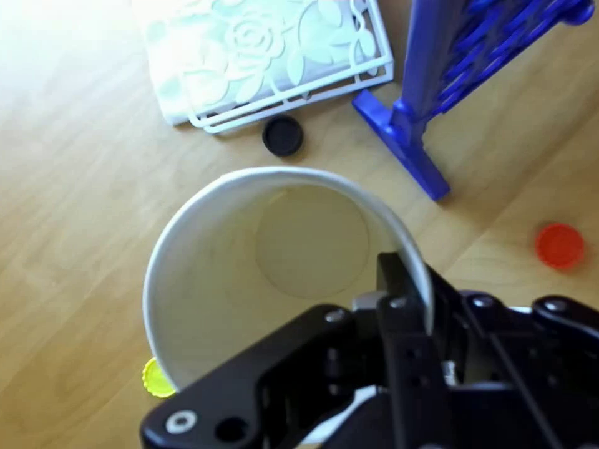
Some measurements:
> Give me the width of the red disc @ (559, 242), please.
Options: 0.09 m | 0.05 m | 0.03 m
0.03 m
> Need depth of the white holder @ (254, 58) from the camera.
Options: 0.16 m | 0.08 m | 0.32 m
0.32 m
